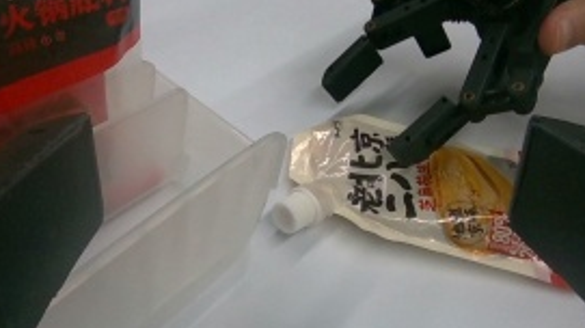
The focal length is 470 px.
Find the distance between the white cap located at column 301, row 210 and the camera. 9 in, roughly.
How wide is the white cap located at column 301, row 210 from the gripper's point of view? Probably around 1 in.
